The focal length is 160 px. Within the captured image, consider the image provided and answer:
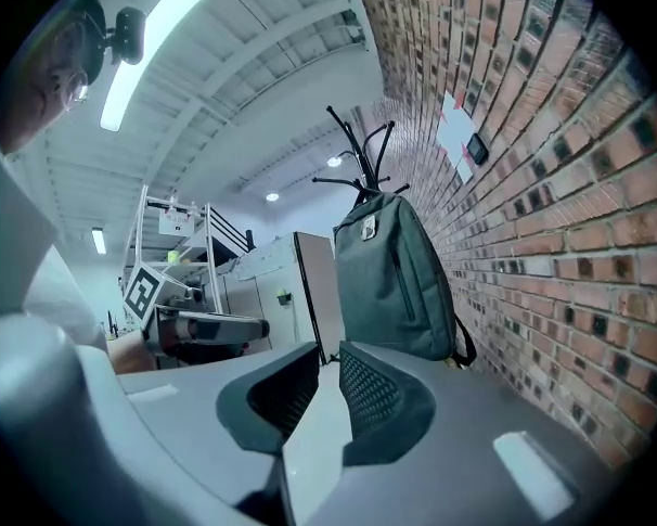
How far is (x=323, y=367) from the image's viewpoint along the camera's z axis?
194.7 cm

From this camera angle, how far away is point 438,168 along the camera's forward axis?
78.4 cm

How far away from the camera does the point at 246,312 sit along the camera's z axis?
252.9 cm

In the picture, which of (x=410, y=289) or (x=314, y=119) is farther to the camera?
(x=314, y=119)

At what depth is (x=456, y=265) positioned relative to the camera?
967 mm

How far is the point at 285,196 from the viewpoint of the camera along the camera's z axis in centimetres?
617.4

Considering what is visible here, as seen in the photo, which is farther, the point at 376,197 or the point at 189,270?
the point at 189,270

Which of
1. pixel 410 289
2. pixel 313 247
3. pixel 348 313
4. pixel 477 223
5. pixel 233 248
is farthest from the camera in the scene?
pixel 233 248

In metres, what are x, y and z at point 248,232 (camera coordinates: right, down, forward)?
(-2.547, -0.973, 4.914)

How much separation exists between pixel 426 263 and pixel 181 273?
180.8 cm

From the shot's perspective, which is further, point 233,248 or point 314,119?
point 233,248

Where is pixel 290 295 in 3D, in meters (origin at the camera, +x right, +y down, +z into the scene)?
(-0.510, 0.430, 2.115)

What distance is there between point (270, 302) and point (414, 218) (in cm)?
229.8

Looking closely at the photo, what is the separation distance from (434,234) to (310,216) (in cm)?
495.6

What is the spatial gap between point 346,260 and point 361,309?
135 mm

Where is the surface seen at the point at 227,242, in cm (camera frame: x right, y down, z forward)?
(-283.0, -57.9, 415.9)

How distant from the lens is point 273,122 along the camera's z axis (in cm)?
118.3

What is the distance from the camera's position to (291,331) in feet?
6.944

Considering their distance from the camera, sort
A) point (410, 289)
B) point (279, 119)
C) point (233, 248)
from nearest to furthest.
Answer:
point (410, 289) → point (279, 119) → point (233, 248)

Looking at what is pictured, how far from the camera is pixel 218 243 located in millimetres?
3897

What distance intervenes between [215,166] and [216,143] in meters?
0.264

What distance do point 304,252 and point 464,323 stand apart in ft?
6.108

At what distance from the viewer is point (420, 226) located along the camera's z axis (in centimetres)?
33.4
